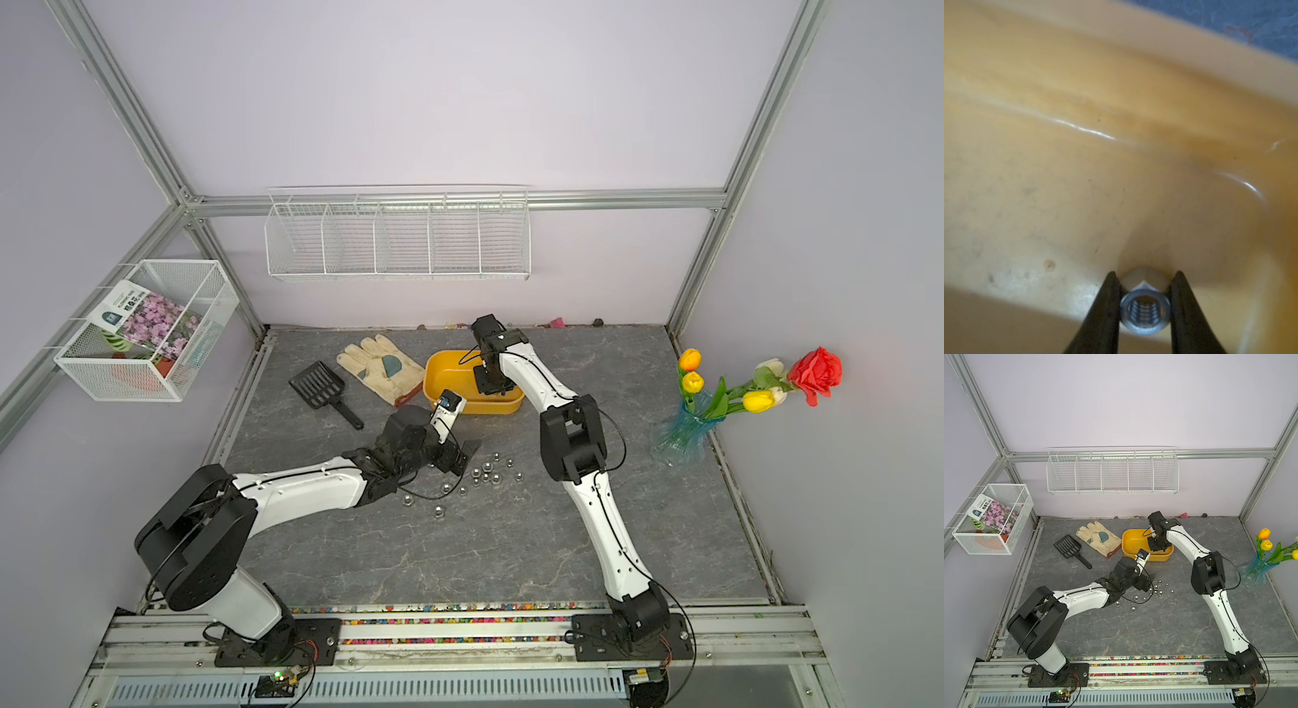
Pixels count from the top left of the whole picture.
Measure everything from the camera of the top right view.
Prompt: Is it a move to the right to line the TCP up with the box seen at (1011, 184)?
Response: no

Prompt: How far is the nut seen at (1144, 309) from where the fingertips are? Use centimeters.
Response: 0.9 centimeters

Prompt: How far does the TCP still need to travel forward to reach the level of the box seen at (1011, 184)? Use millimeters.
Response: 16 millimeters

